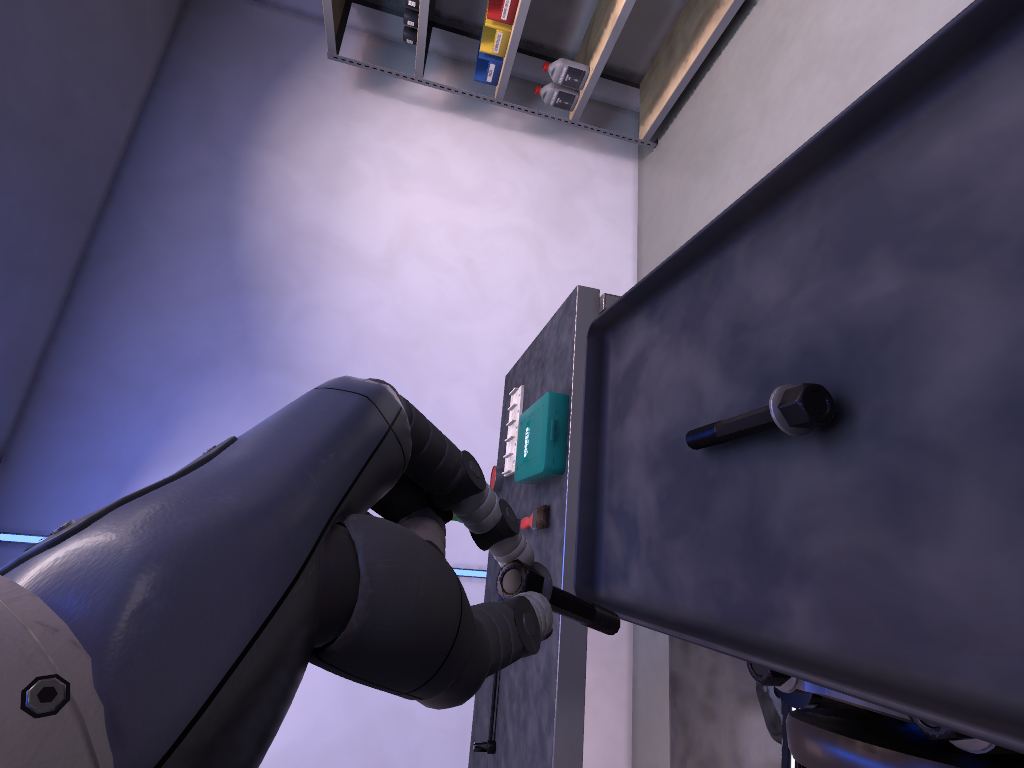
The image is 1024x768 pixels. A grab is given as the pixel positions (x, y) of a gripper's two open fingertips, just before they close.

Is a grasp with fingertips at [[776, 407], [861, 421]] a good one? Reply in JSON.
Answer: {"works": true}

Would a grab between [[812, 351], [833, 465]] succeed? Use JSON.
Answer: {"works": true}

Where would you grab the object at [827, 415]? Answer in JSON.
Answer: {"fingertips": [[764, 410], [884, 399]]}

